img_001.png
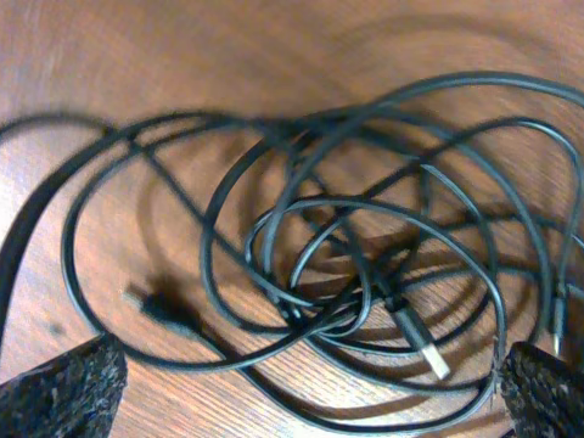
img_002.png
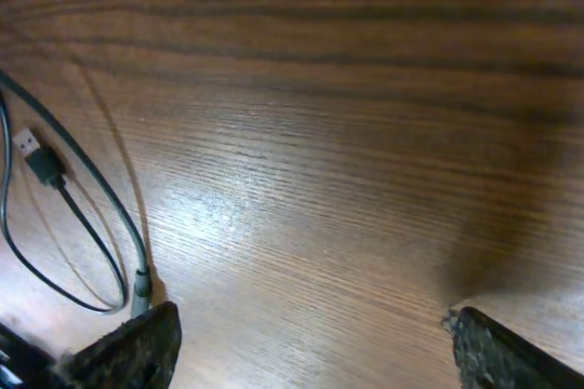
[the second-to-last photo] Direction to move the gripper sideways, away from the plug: left.
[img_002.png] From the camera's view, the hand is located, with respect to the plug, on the right.
